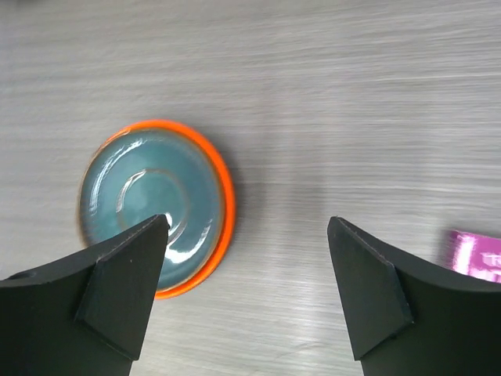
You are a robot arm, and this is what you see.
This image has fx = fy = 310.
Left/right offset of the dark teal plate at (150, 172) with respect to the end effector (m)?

left: 0.083 m

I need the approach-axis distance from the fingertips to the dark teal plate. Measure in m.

0.094 m

